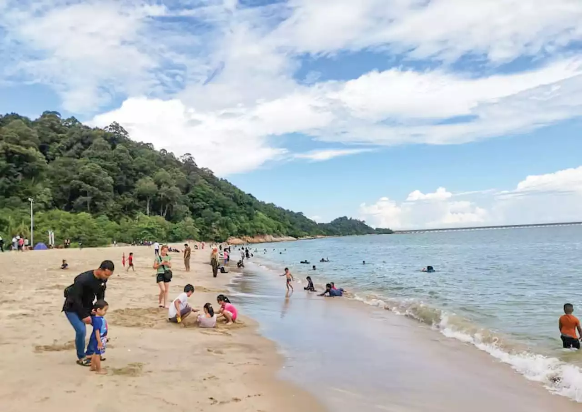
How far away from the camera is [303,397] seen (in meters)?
6.06

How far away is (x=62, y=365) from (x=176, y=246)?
211 feet

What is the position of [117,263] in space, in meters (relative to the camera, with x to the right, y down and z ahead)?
(-11.96, 3.93, 30.34)

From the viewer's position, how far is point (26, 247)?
42.8 meters

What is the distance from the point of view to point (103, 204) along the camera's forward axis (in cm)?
7962

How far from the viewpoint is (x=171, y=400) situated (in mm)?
5344

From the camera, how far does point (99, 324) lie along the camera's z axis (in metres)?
6.24

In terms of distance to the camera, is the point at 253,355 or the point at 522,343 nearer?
the point at 253,355

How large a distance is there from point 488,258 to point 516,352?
40.0m

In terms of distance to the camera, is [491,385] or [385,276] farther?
[385,276]

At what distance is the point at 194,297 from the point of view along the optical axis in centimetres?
1557

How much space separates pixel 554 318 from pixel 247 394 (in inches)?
476

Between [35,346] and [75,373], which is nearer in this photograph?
[75,373]

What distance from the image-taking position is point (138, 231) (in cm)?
7438

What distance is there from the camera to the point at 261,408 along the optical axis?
5.45 meters

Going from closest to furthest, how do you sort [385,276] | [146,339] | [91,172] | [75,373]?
[75,373] → [146,339] → [385,276] → [91,172]

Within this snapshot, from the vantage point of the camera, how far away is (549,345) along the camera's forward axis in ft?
33.9

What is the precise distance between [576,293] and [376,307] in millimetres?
11038

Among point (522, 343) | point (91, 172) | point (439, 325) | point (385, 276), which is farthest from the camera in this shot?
point (91, 172)

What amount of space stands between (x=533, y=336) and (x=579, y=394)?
5.17 meters

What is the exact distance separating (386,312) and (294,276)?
49.8ft

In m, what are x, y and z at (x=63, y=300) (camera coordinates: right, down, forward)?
(-6.10, 2.54, 11.80)

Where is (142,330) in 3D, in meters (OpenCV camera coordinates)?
(-3.11, 2.60, 9.19)
